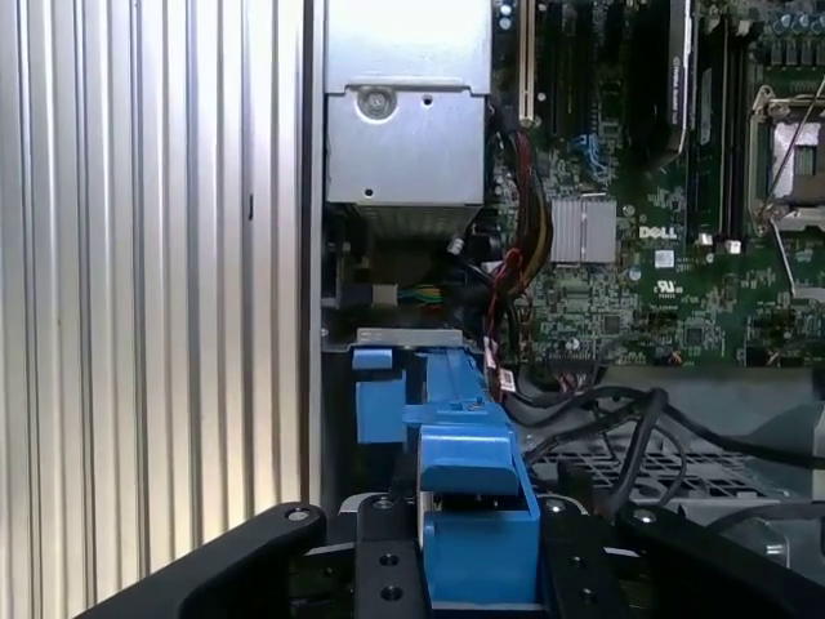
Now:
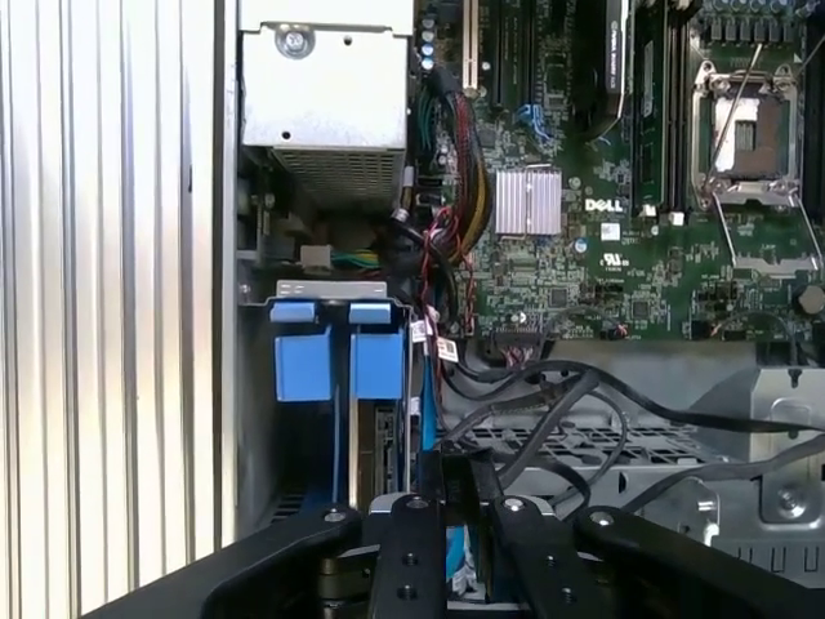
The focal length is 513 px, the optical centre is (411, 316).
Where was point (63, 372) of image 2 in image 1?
[134, 393]
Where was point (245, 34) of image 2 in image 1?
[330, 96]
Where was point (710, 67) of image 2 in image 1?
[769, 92]
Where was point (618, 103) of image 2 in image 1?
[679, 138]
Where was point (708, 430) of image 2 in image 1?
[768, 463]
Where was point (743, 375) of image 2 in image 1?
[804, 410]
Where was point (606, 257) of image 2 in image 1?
[660, 284]
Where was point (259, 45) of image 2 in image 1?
[343, 107]
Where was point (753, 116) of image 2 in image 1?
[814, 141]
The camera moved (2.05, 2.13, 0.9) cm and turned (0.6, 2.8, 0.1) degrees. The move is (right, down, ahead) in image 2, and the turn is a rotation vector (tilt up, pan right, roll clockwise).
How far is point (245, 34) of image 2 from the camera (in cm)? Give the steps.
In image 1: (330, 96)
Lens distortion: small
Without the rotation = (330, 96) rotated by (-0.6, -2.8, -0.1) degrees = (304, 101)
Shift in y = 101 − 34 = 67 px
Pixels from centre = 101 − 316 = -215 px
Depth = (focal length × move down − pixels from centre × move ahead) / shift = (513 × 2.13 − (-215) × 0.9) / 67 = (1092.69 − (-193.5)) / 67 = 1286.19 / 67 = 19.2 cm
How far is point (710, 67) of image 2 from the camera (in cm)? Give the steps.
In image 1: (769, 92)
Lens distortion: small
Without the rotation = (769, 92) rotated by (-0.6, -2.8, -0.1) degrees = (731, 105)
Shift in y = 105 − 67 = 38 px
Pixels from centre = 105 − 316 = -211 px
Depth = (focal length × move down − pixels from centre × move ahead) / shift = (513 × 2.13 − (-211) × 0.9) / 38 = (1092.69 − (-189.9)) / 38 = 1282.59 / 38 = 33.8 cm
